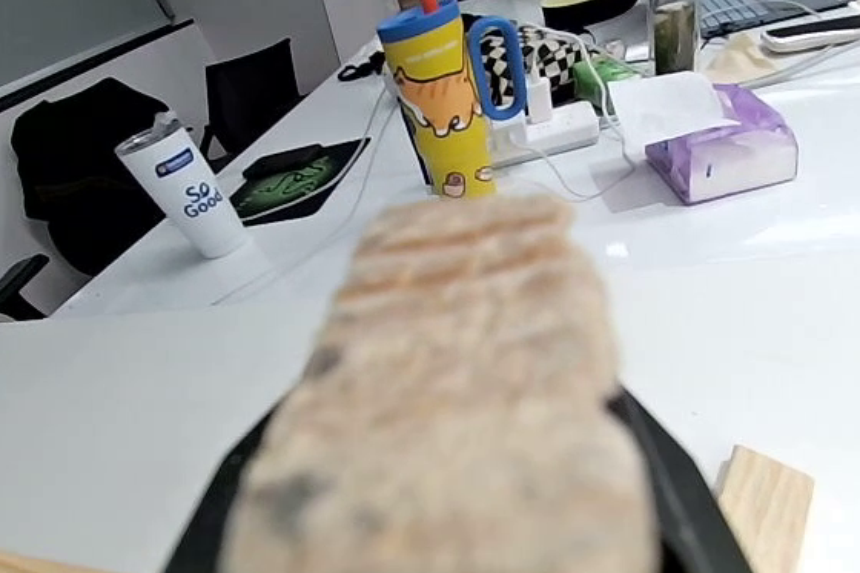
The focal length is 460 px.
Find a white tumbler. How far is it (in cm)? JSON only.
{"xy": [162, 157], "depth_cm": 57.5}
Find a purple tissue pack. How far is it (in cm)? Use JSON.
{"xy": [717, 162], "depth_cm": 42.0}
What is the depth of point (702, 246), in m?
0.400
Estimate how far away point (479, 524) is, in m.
0.055
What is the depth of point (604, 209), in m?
0.484
